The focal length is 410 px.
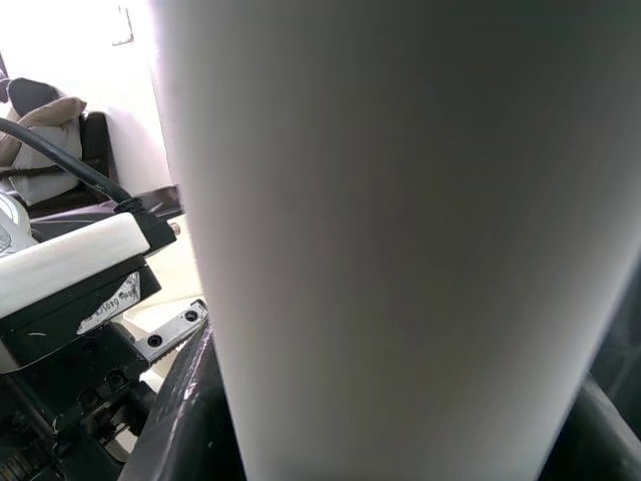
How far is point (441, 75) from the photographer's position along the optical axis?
0.04m

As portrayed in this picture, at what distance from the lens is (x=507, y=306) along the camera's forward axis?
0.05 meters

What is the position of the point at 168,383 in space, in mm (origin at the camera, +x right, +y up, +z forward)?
(-23, -23, 62)

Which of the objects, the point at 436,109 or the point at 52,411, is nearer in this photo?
the point at 436,109

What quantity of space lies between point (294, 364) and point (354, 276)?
0.02 metres

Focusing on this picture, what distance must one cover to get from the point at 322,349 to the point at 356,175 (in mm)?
23

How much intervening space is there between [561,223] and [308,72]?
31mm

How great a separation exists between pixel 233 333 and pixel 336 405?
1.7 cm

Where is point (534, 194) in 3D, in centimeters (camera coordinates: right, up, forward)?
(2.2, 0.4, 4.2)

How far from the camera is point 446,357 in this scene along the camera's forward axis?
0.161 feet

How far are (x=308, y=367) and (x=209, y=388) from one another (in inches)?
0.72

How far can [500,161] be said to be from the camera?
0.04 m

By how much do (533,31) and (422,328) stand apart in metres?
0.03

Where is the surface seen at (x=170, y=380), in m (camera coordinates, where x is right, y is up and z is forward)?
(-0.023, -0.022, 0.062)

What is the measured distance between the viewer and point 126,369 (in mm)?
134

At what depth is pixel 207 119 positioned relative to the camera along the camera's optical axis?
4.3 centimetres

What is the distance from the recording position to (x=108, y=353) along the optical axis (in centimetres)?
13.3

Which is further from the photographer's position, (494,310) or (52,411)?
(52,411)

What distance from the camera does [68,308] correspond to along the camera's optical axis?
0.12m

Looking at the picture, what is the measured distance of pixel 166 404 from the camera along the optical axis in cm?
5.9

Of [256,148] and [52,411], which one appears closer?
[256,148]
